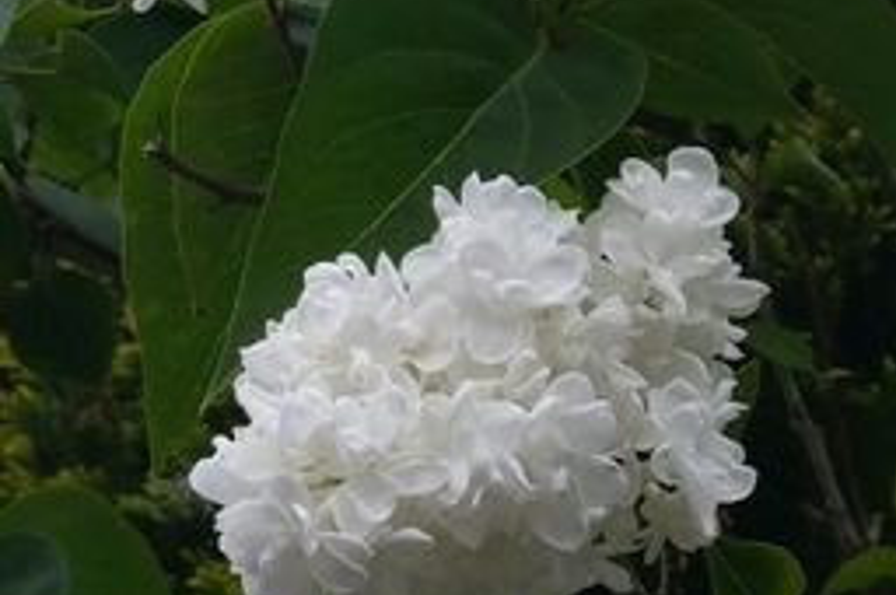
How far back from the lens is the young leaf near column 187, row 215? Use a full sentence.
From the viewpoint of this photo, the young leaf near column 187, row 215 is 121cm away.
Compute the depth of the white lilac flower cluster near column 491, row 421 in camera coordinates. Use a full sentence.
In camera coordinates, the white lilac flower cluster near column 491, row 421 has a depth of 99cm.
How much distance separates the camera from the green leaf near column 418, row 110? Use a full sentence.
The estimated depth of the green leaf near column 418, row 110 from the camera is 112cm.
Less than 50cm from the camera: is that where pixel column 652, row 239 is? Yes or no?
No.
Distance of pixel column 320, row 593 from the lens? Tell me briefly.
The depth of pixel column 320, row 593 is 99cm.
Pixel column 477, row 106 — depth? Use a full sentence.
In this image, the depth of pixel column 477, row 106 is roughly 113cm.
